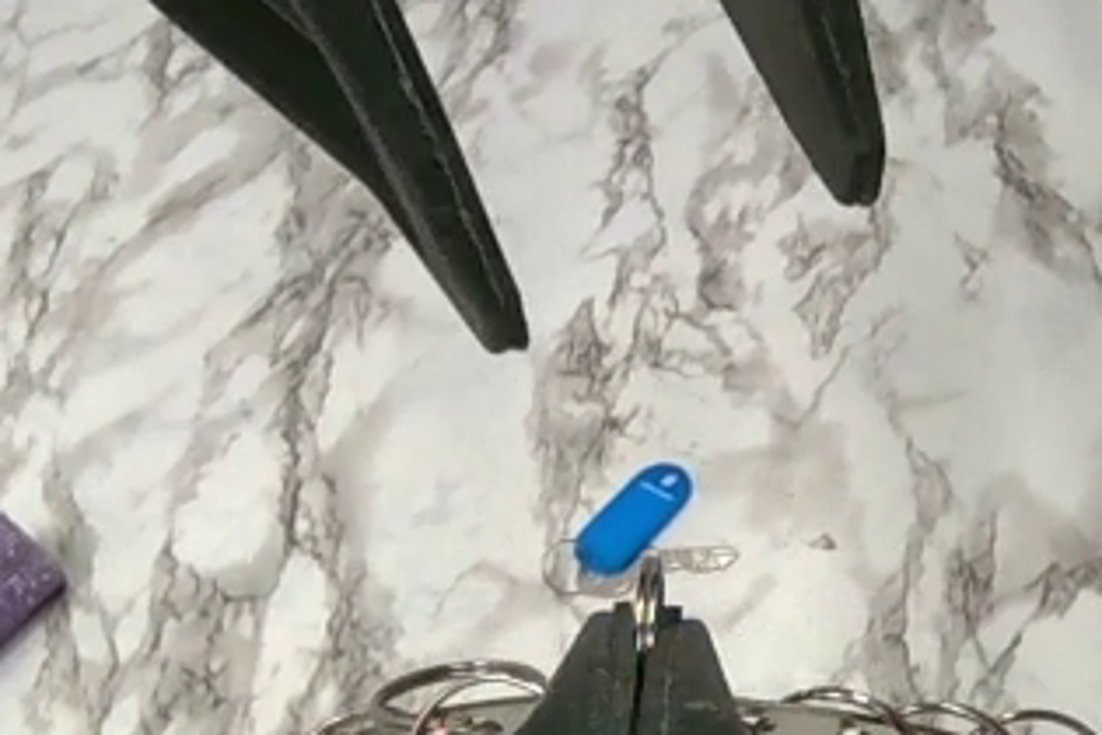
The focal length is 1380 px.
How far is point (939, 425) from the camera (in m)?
0.46
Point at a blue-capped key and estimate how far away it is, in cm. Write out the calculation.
Position in the image: (624, 526)
Edge pixels: (585, 567), (681, 471)
Apparent size = sqrt((681 - 585)**2 + (567 - 471)**2) = 136 px
True size ~ 4.7 cm
Depth = focal length * true size / apparent size = 1380 * 4.7 / 136 = 47.7 cm
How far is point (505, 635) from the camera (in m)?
0.45
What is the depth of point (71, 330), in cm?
59.6
